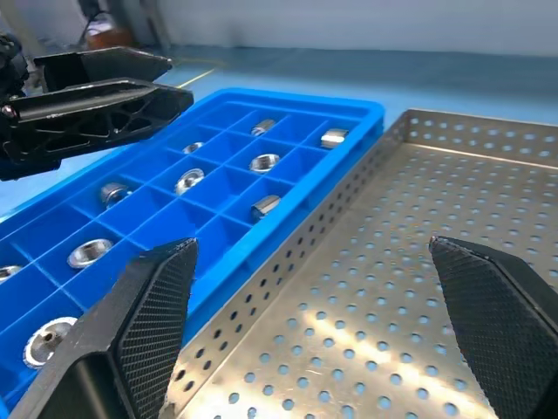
Q: Is the spot at 419,131 nearer the camera than the spot at 406,263 is?
A: No
Q: Is the spot at 296,180 nearer the camera than the spot at 489,267 is?
A: No
Q: Is the spot at 54,330 nearer the camera than the spot at 486,191 is?
A: Yes
Q: depth from camera for the spot at 328,403
A rough figure will do.
A: 0.20 m
Q: Estimate the real-world distance between the spot at 489,267 and the spot at 419,131. A rough figure will do.
A: 0.33 m
